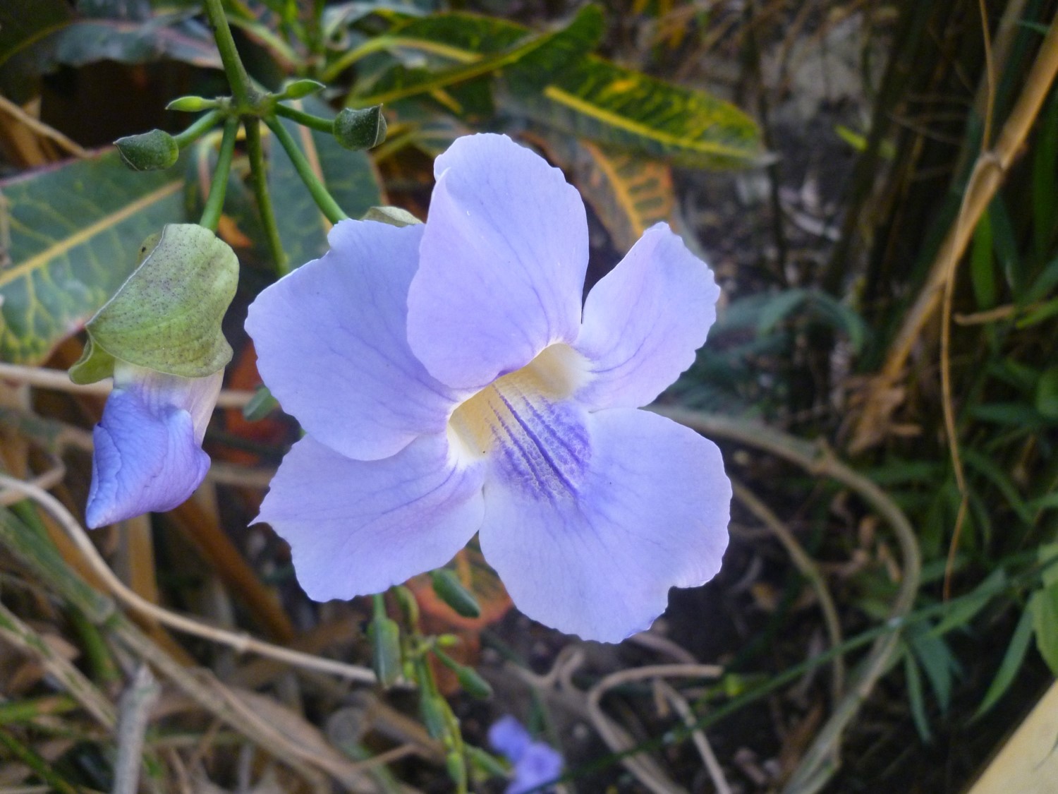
* **more distant: the green leaf seen at (x=511, y=61) or the flower petal seen at (x=496, y=262):** green leaf
* **camera range to the yellow-green leaf seen at (x=592, y=93) (millimeters):** 302
* **the green calyx seen at (x=165, y=308) major axis length (millimeters):** 28
* **longest extent of the flower petal seen at (x=496, y=262) (millimeters):** 34
* **the flower petal seen at (x=496, y=262) grasp width (millimeters):** 23
* **camera depth of the green calyx seen at (x=165, y=308) (millimeters):** 174
